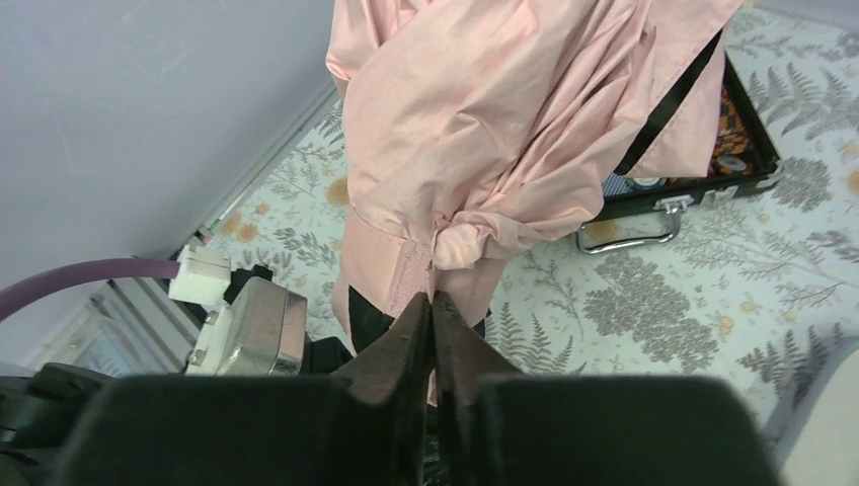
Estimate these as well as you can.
left or right of the gripper, the pink fabric at (502, 91)?
Answer: Right
